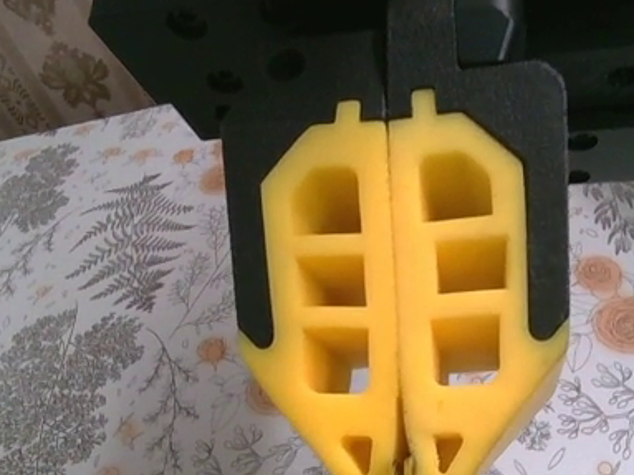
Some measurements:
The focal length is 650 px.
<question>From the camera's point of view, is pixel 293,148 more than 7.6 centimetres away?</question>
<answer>yes</answer>
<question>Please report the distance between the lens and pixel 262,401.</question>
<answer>37.1 centimetres</answer>
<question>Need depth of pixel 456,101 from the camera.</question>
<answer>9.6 centimetres</answer>
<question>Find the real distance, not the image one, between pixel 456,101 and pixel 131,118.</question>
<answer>59.2 centimetres</answer>
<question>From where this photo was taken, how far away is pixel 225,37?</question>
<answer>11.6 centimetres</answer>
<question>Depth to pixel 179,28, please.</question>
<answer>11.7 centimetres</answer>
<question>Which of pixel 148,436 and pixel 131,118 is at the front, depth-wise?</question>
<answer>pixel 148,436</answer>
